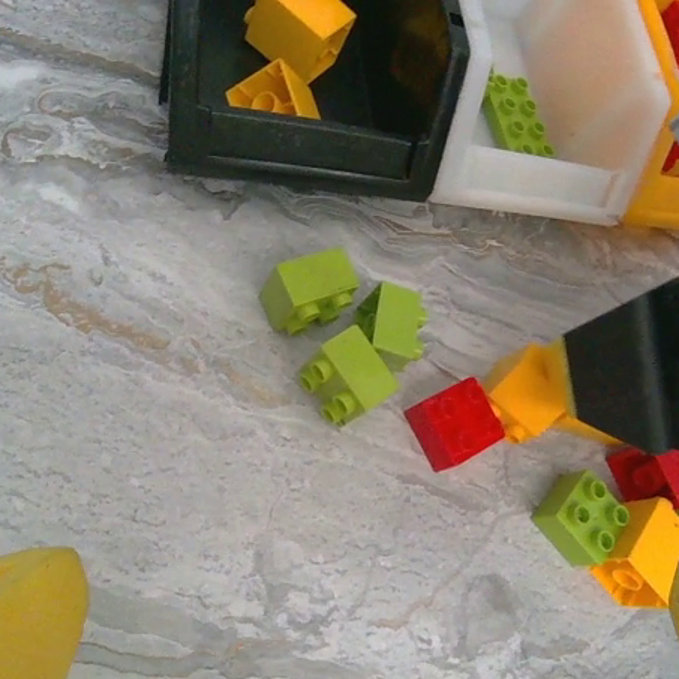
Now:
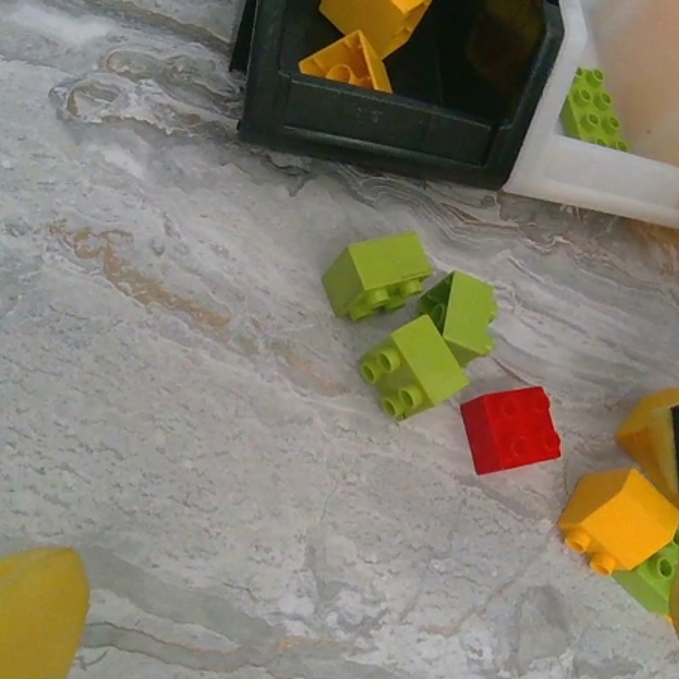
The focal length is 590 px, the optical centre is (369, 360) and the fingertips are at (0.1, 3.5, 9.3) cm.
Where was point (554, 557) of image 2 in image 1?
[499, 547]
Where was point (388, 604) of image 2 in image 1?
[337, 602]
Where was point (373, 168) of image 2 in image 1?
[305, 188]
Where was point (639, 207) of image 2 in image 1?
[563, 208]
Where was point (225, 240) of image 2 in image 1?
[162, 266]
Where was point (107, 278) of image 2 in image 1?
[48, 310]
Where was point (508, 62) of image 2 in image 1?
[430, 79]
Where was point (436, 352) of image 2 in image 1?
[366, 360]
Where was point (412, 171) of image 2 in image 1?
[342, 188]
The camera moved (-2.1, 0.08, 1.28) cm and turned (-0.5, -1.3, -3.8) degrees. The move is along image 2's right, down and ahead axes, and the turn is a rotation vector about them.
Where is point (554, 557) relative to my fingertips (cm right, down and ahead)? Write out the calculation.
Same point in image 1: (499, 547)
Lens distortion: small
With the camera's turn undone = (499, 547) rotated by (0.5, 1.3, 3.8) degrees = (500, 551)
Parallax in x = 500 - 554 = -54 px
Pixels from centre = 500 - 369 = 131 px
Depth = (focal length * move right - pixels from centre * move ahead) / parallax = (590 * (-2.1) - 131 * 1.28) / (-54) = (-1239 - 167.68) / (-54) = -1406.68 / (-54) = 26.0 cm
Right of the camera = (x - centre x) * depth / focal length = (554 - 369) * 26.0 / 590 = 8.2 cm
Down from the camera = (y - centre y) * depth / focal length = (557 - 360) * 26.0 / 590 = 8.7 cm
From the fingertips = (right, down, depth) - fingertips = (8.2, 8.7, 26.0) - (0.1, 3.5, 9.3) = (8.1, 5.2, 16.7) cm
Between the fingers? no
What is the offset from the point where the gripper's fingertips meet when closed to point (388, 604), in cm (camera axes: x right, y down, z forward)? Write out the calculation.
Same point in image 1: (337, 602)
Lens distortion: small
With the camera's turn undone = (337, 602) rotated by (0.5, 1.3, 3.8) degrees = (335, 594)
Parallax in x = 335 - 388 = -53 px
Pixels from centre = 335 - 369 = -34 px
Depth = (focal length * move right - pixels from centre * move ahead) / parallax = (590 * (-2.1) - (-34) * 1.28) / (-53) = (-1239 - (-43.52)) / (-53) = -1195.48 / (-53) = 22.6 cm
Right of the camera = (x - centre x) * depth / focal length = (388 - 369) * 22.6 / 590 = 0.7 cm
Down from the camera = (y - centre y) * depth / focal length = (604 - 360) * 22.6 / 590 = 9.3 cm
From the fingertips = (right, down, depth) - fingertips = (0.7, 9.3, 22.6) - (0.1, 3.5, 9.3) = (0.6, 5.8, 13.3) cm
Between the fingers? no
